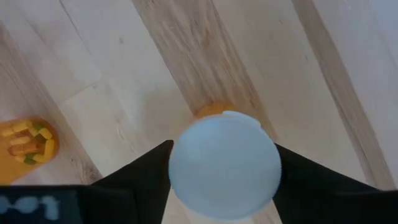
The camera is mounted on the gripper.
What would you say the width of the white cap at (224, 164) is, in mm? Just the number. -> 44
please estimate depth for the white cap at (224, 164)
In mm, please. Just the number. -> 80
